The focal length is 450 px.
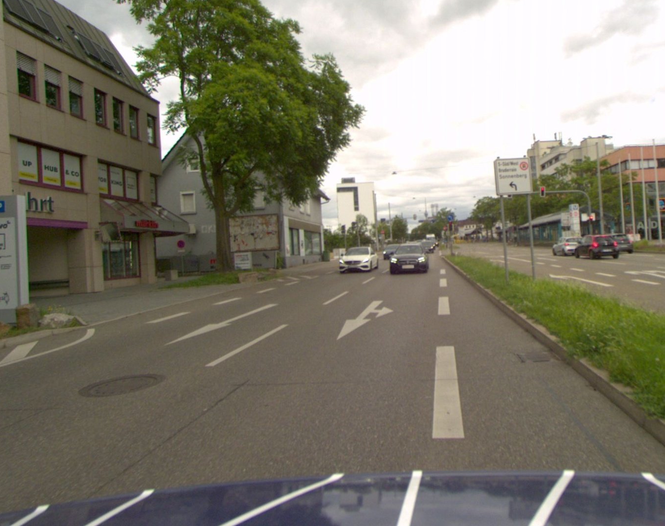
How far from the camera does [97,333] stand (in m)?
10.9

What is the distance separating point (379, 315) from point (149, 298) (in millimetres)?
11123

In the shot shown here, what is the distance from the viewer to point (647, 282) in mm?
11118

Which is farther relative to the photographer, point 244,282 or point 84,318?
point 244,282

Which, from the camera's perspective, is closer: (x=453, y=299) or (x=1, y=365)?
(x=1, y=365)

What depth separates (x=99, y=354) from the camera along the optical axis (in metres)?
8.61

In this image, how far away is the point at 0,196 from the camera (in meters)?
14.4

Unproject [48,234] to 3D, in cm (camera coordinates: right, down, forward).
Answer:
(-1213, -131, 2269)

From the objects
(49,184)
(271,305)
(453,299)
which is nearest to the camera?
(453,299)

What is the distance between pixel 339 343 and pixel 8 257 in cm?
849

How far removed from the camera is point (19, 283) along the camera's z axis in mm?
11875

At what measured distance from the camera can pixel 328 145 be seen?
22.9 metres

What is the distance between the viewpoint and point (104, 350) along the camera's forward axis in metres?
8.88

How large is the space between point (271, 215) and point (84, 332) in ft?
76.4

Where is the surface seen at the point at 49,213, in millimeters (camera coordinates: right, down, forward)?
(-10796, -2024, 20234)

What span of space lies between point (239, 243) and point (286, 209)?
4168 mm

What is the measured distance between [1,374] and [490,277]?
11243mm

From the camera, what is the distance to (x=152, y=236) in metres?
27.0

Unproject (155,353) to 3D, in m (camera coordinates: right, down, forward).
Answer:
(-2.80, 1.49, 8.25)

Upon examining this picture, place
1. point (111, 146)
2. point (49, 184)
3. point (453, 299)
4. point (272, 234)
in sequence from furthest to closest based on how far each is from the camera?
point (272, 234), point (111, 146), point (49, 184), point (453, 299)

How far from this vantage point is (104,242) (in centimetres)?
2226

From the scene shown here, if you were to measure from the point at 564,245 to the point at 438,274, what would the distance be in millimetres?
18013

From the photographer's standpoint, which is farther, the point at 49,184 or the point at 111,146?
the point at 111,146
